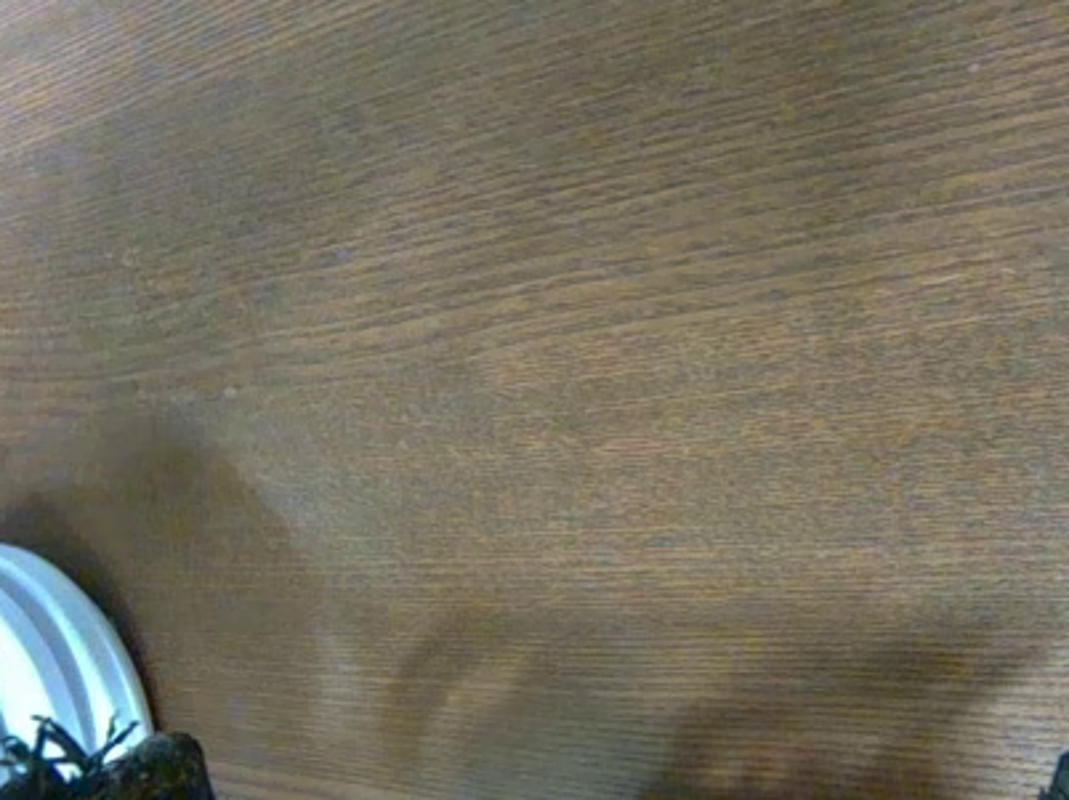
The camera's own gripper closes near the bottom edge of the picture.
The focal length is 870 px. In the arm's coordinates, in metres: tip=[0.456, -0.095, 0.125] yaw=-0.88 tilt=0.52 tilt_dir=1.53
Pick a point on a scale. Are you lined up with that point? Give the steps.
Scale: at (22, 647)
Going straight down, the gripper lands at: (847, 566)
Gap right in the image ~ -0.278 m
Gap up in the image ~ -0.046 m
Image right, in the arm's axes = (cos(yaw), sin(yaw)) = (cos(-0.88), sin(-0.88)) = (0.637, -0.771)
Image up, in the arm's axes = (-sin(yaw), cos(yaw)) = (0.771, 0.637)
Move = gap right * image right + gap up * image up = -0.278 * (0.637, -0.771) + (-0.046) * (0.771, 0.637) = (-0.213, 0.185) m
New position = tip + move = (0.456, -0.095) + (-0.213, 0.185) = (0.243, 0.090) m
Distance to move = sqrt((-0.213)**2 + 0.185**2) = 0.282 m
Lined up (within 0.02 m)? 0.282 >= 0.02, so no
